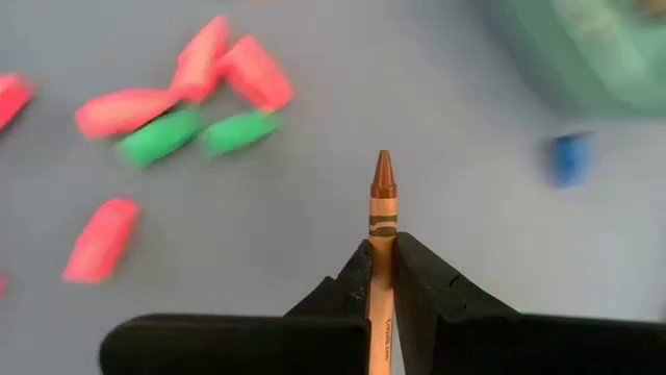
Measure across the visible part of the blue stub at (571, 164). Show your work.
True size ≈ 2.4 cm
Edges: (571, 134), (571, 185)
Size in the image = 185 - 134 = 51 px
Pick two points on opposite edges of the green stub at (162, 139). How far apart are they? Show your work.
True size ≈ 1.1 cm
Edges: (153, 122), (170, 152)
Size in the image = sqrt((170 - 153)^2 + (152 - 122)^2) = 34 px
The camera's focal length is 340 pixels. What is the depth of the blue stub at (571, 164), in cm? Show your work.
Depth = focal length * true size / size in the image = 340 * 2.4 / 51 = 16.0 cm
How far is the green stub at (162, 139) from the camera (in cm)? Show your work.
Depth = focal length * true size / size in the image = 340 * 1.1 / 34 = 11.0 cm
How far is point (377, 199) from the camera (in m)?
0.10
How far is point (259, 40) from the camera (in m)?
0.12
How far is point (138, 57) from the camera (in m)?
0.11
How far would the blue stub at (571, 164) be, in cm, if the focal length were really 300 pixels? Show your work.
Depth = focal length * true size / size in the image = 300 * 2.4 / 51 = 14.1 cm
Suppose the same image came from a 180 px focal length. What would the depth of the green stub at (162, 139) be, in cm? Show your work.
Depth = focal length * true size / size in the image = 180 * 1.1 / 34 = 5.8 cm
